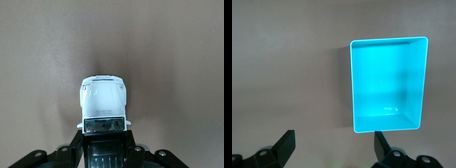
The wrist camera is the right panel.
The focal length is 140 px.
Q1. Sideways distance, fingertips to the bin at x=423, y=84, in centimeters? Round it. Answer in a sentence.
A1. Measured left/right from the fingertips, the bin at x=423, y=84 sits 25 cm right.

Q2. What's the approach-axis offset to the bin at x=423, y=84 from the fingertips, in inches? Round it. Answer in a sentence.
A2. Along the gripper's pointing direction, the bin at x=423, y=84 lies ahead of the fingertips by 10 in.

